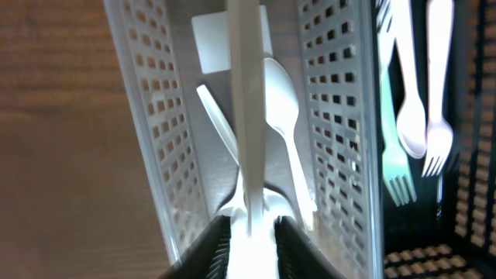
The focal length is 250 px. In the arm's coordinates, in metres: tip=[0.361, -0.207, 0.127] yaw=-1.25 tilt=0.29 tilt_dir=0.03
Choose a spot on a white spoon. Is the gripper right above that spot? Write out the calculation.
White spoon: pixel (281, 99)
Spot straight below the gripper: (235, 151)
Error right in the picture ≈ 0.037 m
Error up in the picture ≈ 0.046 m
Picture right, in the arm's axes = (cos(yaw), sin(yaw)) = (cos(-1.25), sin(-1.25)) = (0.315, -0.949)
Picture up, in the arm's axes = (-sin(yaw), cos(yaw)) = (0.949, 0.315)
Move = error right * picture right + error up * picture up = 0.037 * (0.315, -0.949) + 0.046 * (0.949, 0.315) = (0.055, -0.021) m
New position = tip + move = (0.361, -0.207) + (0.055, -0.021) = (0.416, -0.228) m
Length of the move = sqrt(0.055^2 + (-0.021)^2) = 0.059 m
Lined up (within 0.02 m)? 0.059 >= 0.02, so no
